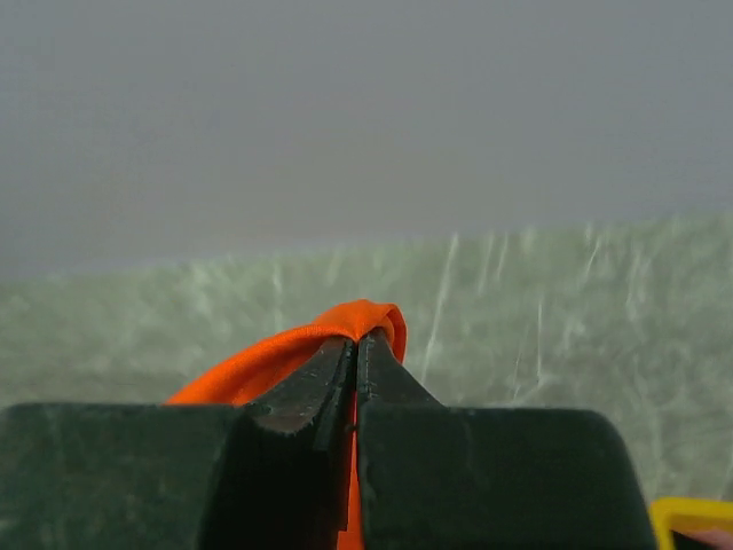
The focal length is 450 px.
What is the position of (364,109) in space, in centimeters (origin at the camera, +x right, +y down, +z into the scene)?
(-1.1, -15.9, 43.7)

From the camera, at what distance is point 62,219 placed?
584mm

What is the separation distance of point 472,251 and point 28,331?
25.70 inches

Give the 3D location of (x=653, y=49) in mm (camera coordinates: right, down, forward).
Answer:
(236, -189, 378)

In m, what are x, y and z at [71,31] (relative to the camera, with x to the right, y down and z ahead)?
(-0.262, -0.208, 0.384)

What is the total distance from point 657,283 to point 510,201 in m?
0.196

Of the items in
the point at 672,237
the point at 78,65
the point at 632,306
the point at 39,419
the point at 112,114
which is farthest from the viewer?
the point at 672,237

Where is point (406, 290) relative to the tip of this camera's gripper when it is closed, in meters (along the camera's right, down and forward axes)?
(0.044, 0.004, 0.428)

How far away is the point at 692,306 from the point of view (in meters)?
0.496

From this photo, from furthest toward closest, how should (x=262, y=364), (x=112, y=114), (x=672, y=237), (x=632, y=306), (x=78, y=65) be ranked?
(x=672, y=237) → (x=632, y=306) → (x=112, y=114) → (x=78, y=65) → (x=262, y=364)

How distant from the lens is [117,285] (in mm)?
678

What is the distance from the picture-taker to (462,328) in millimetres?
533

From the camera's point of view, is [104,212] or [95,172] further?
[104,212]

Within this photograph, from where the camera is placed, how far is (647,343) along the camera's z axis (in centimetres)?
48.1

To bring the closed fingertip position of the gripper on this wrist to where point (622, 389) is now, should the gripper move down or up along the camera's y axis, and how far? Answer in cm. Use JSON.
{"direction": "down", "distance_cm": 10.1}

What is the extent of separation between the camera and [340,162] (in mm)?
492

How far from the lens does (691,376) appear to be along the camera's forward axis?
453 mm

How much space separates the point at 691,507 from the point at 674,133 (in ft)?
1.118

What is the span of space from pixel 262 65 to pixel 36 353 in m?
0.533

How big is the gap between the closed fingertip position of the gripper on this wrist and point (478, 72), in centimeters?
33.5

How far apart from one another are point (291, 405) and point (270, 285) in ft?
1.838

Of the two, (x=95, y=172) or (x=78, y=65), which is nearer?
(x=78, y=65)

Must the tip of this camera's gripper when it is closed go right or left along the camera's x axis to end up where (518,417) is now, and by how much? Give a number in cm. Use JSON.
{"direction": "right", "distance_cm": 1.6}

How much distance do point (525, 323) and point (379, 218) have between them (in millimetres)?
215

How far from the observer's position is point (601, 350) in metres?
0.486

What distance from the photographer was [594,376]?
472mm

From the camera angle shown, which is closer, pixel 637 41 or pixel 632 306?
pixel 637 41
